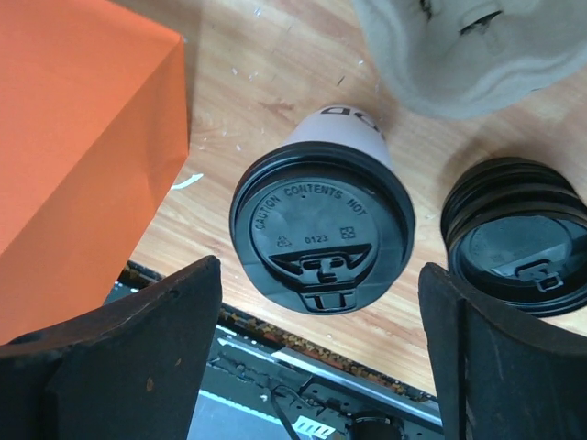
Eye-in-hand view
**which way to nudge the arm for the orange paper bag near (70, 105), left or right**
Left

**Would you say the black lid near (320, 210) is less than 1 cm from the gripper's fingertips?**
No

